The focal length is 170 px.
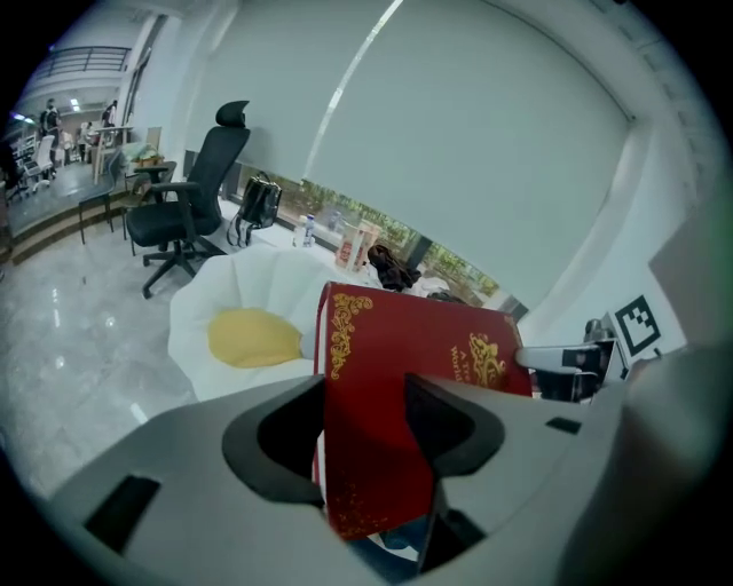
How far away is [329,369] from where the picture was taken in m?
0.092

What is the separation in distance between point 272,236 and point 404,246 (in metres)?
0.915

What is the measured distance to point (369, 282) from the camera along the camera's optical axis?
3.351 ft

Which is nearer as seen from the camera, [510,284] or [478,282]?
[510,284]

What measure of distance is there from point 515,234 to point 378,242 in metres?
0.927

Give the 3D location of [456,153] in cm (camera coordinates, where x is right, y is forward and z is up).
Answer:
(45.9, 67.5, 70.0)

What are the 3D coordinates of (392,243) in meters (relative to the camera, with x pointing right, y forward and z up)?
(0.203, 1.277, 0.373)

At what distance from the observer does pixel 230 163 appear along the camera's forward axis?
0.692 meters

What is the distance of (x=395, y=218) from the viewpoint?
3.001ft

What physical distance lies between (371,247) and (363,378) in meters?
1.012

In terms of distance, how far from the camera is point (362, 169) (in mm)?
836

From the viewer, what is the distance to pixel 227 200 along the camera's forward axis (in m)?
1.183

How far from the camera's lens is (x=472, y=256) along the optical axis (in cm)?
89.2

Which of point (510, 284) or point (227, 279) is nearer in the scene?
point (227, 279)

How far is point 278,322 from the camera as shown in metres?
0.798

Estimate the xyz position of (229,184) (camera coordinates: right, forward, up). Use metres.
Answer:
(-1.184, 1.130, 0.937)

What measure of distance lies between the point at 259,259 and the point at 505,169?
135.9 cm

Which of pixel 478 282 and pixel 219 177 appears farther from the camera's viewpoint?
pixel 478 282

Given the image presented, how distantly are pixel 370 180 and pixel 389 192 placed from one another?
130 millimetres

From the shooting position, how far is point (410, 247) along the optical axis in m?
1.103

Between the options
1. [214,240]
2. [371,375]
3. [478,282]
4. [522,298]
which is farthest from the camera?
[478,282]

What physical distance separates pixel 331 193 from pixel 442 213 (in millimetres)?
833

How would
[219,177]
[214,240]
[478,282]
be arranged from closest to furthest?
1. [219,177]
2. [214,240]
3. [478,282]
